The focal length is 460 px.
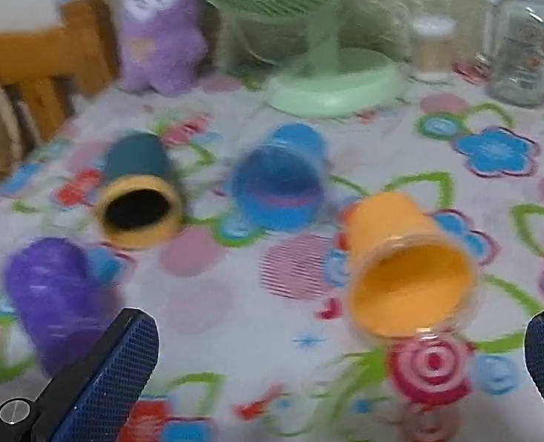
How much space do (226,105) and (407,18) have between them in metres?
0.269

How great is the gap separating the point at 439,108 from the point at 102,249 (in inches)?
14.52

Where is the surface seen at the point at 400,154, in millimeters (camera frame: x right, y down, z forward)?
(118, -61, 407)

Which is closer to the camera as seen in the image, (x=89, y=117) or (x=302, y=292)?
(x=302, y=292)

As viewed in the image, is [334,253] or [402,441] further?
[334,253]

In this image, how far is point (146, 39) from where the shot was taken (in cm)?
56.2

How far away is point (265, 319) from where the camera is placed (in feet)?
0.941

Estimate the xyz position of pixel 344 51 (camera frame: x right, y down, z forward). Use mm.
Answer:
(92, -223, 569)

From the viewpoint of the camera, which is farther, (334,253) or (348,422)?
(334,253)

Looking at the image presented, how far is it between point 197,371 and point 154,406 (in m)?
0.034

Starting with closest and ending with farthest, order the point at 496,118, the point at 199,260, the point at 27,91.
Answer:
1. the point at 199,260
2. the point at 496,118
3. the point at 27,91

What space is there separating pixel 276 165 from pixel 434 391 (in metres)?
0.231

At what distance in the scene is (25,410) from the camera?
7.5cm

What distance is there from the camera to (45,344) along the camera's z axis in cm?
24.4

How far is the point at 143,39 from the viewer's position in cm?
56.2

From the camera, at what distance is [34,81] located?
2.407 feet

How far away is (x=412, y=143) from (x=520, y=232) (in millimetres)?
151

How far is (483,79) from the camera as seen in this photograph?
20.08 inches

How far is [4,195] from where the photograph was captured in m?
0.467

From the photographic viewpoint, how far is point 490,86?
1.554ft

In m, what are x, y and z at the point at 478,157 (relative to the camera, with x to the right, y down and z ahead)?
(0.188, -0.057, 0.384)

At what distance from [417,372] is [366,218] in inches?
3.68

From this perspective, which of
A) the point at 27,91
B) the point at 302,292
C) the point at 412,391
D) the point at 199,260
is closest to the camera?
the point at 412,391
